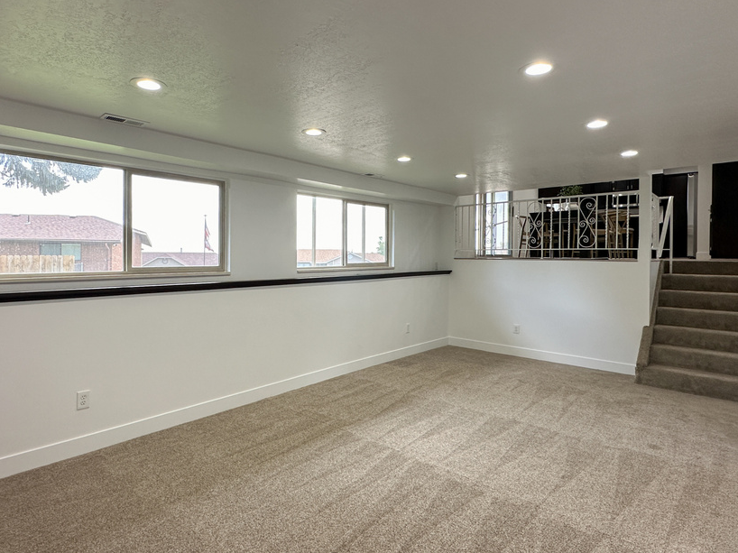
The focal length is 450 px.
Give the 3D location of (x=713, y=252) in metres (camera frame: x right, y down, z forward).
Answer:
(5.80, -0.43, 8.12)

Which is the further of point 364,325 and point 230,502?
point 364,325

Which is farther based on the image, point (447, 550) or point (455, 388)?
point (455, 388)

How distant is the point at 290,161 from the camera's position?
4099 millimetres

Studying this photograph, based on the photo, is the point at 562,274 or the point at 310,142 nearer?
the point at 310,142

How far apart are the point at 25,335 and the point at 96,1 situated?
7.15ft

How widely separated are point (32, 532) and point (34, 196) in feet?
6.62

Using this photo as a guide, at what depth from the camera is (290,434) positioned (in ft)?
11.0

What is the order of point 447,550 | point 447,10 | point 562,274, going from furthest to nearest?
1. point 562,274
2. point 447,550
3. point 447,10

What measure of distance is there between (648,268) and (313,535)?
15.5ft

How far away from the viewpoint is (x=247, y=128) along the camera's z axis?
3.05 meters

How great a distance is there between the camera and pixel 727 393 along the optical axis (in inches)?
177

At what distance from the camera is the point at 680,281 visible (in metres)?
5.90

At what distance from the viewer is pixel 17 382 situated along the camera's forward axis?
8.80 feet

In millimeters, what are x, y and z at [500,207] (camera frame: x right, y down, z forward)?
(2561, -1384, 9110)

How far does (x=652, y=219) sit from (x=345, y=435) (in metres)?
4.33

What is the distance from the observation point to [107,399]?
309 centimetres

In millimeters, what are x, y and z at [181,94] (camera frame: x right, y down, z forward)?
(-1020, -991, 2356)

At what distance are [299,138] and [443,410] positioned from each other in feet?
8.32

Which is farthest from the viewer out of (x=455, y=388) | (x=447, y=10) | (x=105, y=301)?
(x=455, y=388)

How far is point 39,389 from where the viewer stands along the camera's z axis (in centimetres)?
277

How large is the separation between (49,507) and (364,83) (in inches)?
108

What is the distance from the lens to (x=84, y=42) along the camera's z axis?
68.6 inches
